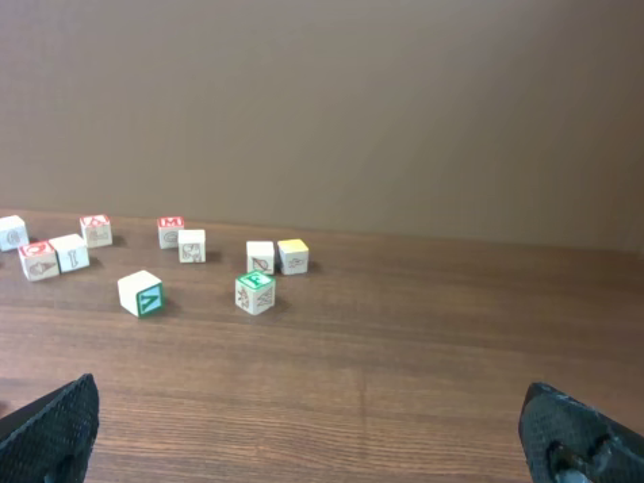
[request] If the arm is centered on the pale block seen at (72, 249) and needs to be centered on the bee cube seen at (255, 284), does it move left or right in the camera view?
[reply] Right.
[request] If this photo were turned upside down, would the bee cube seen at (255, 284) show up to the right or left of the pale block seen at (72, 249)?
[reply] Left.
